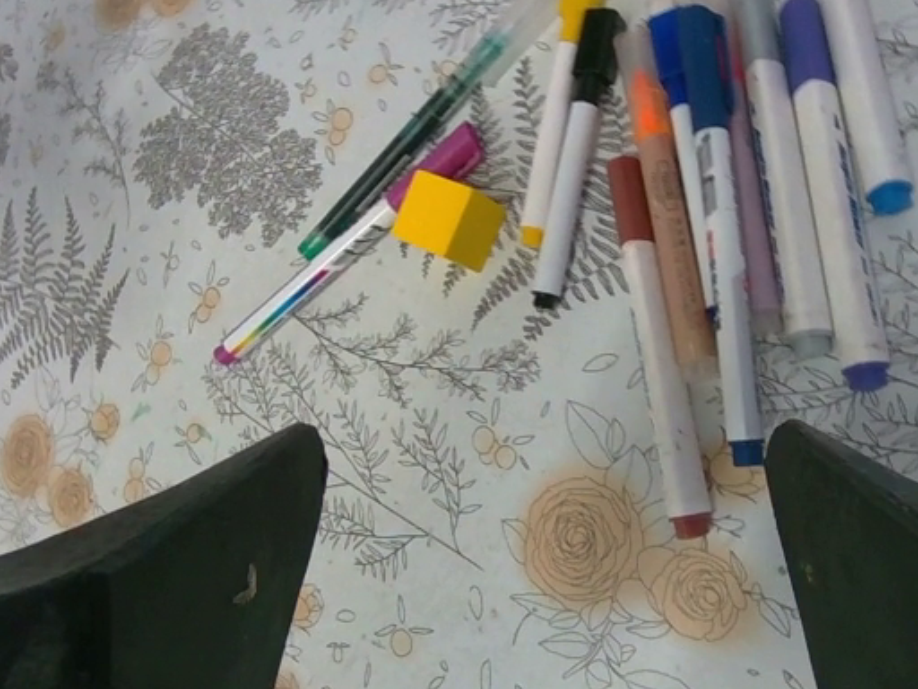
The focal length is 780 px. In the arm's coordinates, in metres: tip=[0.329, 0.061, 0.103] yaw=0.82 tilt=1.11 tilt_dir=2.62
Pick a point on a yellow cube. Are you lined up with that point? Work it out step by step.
Yellow cube: at (449, 221)
Where the gripper would land if lowered straight down: (678, 454)
Offset right in the picture ≈ -0.071 m
Offset up in the picture ≈ 0.079 m
Picture right, in the arm's axes = (cos(yaw), sin(yaw)) = (cos(0.82), sin(0.82)) = (0.682, 0.731)
Picture up, in the arm's axes = (-sin(yaw), cos(yaw)) = (-0.731, 0.682)
Move = offset right × picture right + offset up × picture up = -0.071 × (0.682, 0.731) + 0.079 × (-0.731, 0.682) = (-0.106, 0.002) m
Goal = tip + move = (0.329, 0.061) + (-0.106, 0.002) = (0.223, 0.063) m
Length of the move = √((-0.106)² + 0.002²) = 0.106 m
Lined up (within 0.02 m)? 0.106 ≥ 0.02, so no
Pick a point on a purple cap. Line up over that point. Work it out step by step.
Purple cap: at (807, 54)
Where the gripper would land if lowered straight down: (678, 454)
Offset right in the picture ≈ 0.045 m
Offset up in the picture ≈ 0.119 m
Picture right, in the arm's axes = (cos(yaw), sin(yaw)) = (cos(0.82), sin(0.82)) = (0.682, 0.731)
Picture up, in the arm's axes = (-sin(yaw), cos(yaw)) = (-0.731, 0.682)
Move = offset right × picture right + offset up × picture up = 0.045 × (0.682, 0.731) + 0.119 × (-0.731, 0.682) = (-0.056, 0.114) m
Goal = tip + move = (0.329, 0.061) + (-0.056, 0.114) = (0.273, 0.175) m
Length of the move = √((-0.056)² + 0.114²) = 0.127 m
Lined up before the move (within 0.02 m)? 0.127 ≥ 0.02, so no
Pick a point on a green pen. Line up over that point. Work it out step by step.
Green pen: at (528, 15)
Where the gripper would land if lowered straight down: (678, 454)
Offset right in the picture ≈ -0.052 m
Offset up in the picture ≈ 0.162 m
Picture right, in the arm's axes = (cos(yaw), sin(yaw)) = (cos(0.82), sin(0.82)) = (0.682, 0.731)
Picture up, in the arm's axes = (-sin(yaw), cos(yaw)) = (-0.731, 0.682)
Move = offset right × picture right + offset up × picture up = -0.052 × (0.682, 0.731) + 0.162 × (-0.731, 0.682) = (-0.154, 0.072) m
Goal = tip + move = (0.329, 0.061) + (-0.154, 0.072) = (0.175, 0.133) m
Length of the move = √((-0.154)² + 0.072²) = 0.170 m
Lined up before the move (within 0.02 m)? 0.170 ≥ 0.02, so no
